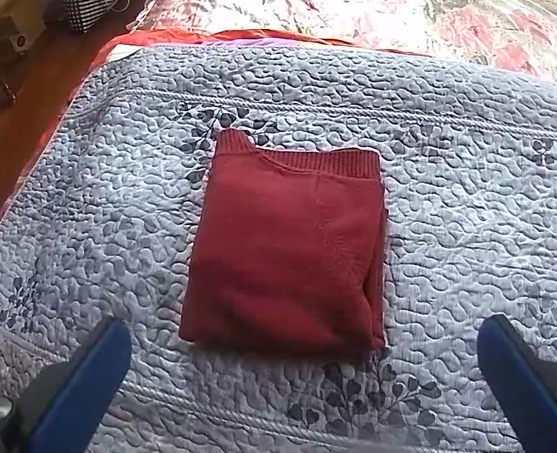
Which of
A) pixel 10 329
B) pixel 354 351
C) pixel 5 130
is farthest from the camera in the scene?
pixel 5 130

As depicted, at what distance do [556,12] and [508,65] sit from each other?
0.413 m

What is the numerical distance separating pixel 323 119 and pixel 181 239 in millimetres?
293

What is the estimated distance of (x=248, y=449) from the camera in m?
0.469

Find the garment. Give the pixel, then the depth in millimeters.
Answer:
[289,255], 512 millimeters

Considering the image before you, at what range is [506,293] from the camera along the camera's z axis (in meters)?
0.504

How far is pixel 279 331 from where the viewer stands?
18.96 inches

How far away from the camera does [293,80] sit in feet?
2.306

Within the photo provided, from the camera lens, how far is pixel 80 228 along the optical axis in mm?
617

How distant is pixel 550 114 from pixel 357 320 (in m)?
0.475

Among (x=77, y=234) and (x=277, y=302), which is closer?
(x=277, y=302)

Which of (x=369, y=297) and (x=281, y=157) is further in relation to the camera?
(x=281, y=157)

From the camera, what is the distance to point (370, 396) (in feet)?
1.571

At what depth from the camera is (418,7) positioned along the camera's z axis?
3.738 ft

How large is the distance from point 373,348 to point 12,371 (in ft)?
1.788

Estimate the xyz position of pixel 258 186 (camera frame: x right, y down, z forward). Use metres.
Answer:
(-0.028, -0.056, 0.591)

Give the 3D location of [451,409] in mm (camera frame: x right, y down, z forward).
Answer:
(210, 228, 455)

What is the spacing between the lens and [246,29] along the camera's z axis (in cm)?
110.9
